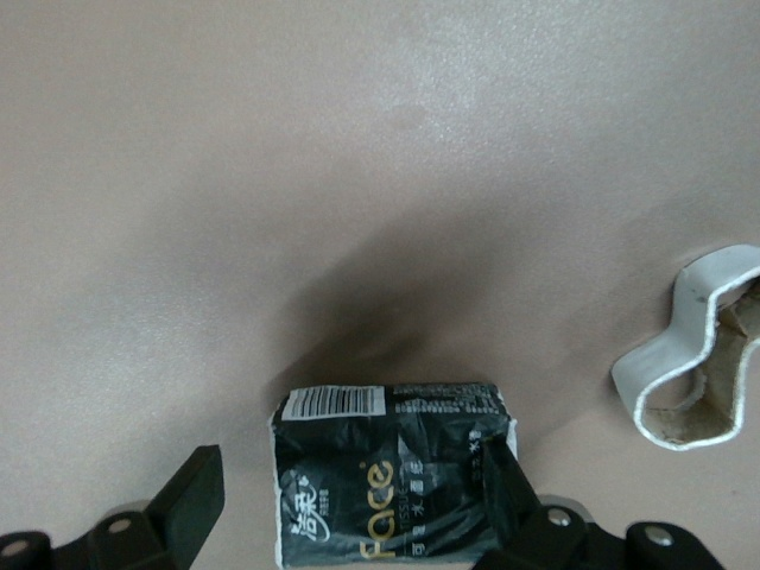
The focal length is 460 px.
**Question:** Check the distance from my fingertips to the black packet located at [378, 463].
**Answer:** 2.7 cm.

